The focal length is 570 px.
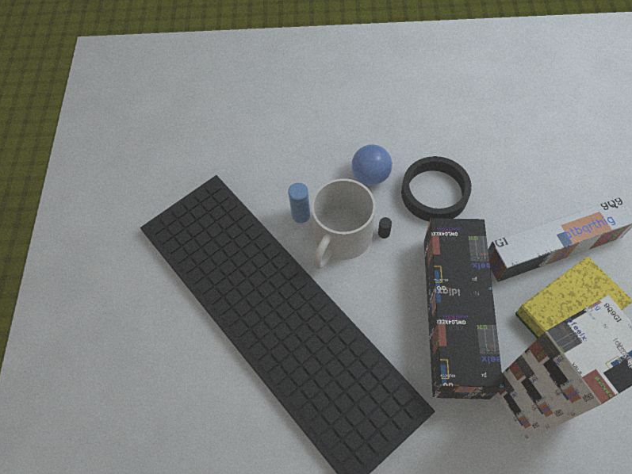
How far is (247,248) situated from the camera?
2.488 feet

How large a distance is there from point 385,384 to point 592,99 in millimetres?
548

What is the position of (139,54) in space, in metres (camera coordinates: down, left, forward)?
(-0.303, 0.292, 0.948)

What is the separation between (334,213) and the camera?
2.599ft

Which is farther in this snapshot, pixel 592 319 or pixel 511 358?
pixel 511 358

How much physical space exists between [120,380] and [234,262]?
0.20 metres

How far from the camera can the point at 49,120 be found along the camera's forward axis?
5.519 ft

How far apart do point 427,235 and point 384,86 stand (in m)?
0.28

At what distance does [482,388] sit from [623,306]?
0.21m

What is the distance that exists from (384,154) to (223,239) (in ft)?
0.81

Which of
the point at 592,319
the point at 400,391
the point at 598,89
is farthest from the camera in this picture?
the point at 598,89

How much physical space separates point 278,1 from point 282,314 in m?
1.45

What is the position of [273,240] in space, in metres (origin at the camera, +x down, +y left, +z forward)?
(0.005, 0.056, 0.766)

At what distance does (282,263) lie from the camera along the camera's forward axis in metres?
0.75

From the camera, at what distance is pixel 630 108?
2.819 feet

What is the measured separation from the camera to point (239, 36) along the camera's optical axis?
0.96 metres

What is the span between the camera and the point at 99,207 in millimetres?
816

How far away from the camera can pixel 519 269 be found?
72.3cm

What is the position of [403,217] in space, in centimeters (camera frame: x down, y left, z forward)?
(-2.7, -12.0, 79.0)

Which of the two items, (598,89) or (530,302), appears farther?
(598,89)

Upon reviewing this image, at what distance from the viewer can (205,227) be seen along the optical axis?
77.5cm

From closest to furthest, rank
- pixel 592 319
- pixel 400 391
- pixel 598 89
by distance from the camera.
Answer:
pixel 592 319 → pixel 400 391 → pixel 598 89
